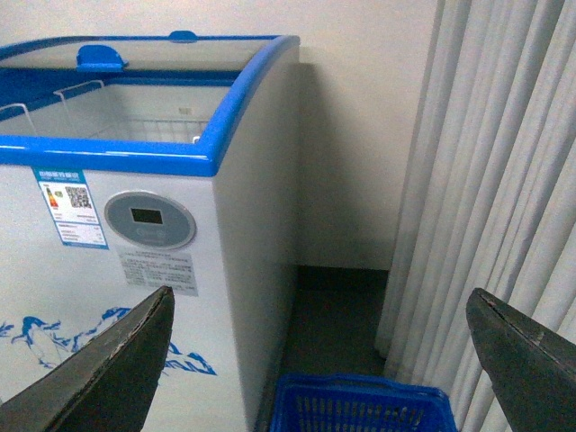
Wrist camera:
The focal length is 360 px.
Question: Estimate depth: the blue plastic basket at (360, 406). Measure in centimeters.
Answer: It's about 70.8 cm away.

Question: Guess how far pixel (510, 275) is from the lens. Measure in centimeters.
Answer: About 47.0 cm from the camera.

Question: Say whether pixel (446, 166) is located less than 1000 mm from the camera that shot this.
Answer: Yep

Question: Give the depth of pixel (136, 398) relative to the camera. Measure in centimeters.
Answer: About 8.0 cm.

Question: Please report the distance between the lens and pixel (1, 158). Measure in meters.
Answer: The depth is 0.409 m.

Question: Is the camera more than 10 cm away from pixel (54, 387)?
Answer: Nope

